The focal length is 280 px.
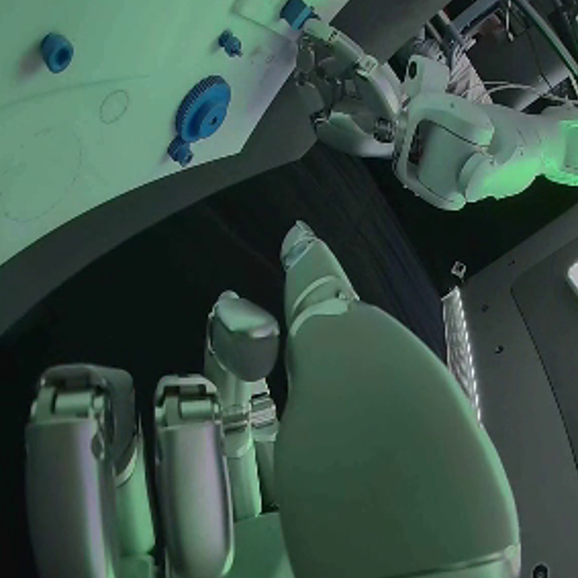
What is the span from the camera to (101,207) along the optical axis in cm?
23.8

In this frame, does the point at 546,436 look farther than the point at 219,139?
Yes

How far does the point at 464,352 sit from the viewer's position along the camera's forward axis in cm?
190.5

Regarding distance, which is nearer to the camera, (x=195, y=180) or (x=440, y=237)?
(x=195, y=180)

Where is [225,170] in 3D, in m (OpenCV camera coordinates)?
(-0.107, -0.162, 0.453)

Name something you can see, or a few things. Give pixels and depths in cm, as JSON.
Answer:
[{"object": "gear", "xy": [199, 109], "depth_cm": 23.5}]

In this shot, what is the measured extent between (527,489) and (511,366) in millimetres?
742

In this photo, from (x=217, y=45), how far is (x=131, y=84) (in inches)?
3.12

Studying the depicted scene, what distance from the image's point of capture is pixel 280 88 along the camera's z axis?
36.6cm

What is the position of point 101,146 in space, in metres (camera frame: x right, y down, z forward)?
(-0.143, -0.093, 0.179)

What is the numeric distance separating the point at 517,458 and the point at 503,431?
181mm

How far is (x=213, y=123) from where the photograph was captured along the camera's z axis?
0.26 m

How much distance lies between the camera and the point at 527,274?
72.90 inches

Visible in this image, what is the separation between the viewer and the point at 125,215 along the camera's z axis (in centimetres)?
28.8

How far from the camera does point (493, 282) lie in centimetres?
212.2

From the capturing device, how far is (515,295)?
71.94 inches

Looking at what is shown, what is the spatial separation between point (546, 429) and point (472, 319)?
1.10 metres

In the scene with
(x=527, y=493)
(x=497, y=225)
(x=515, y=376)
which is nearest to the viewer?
(x=527, y=493)
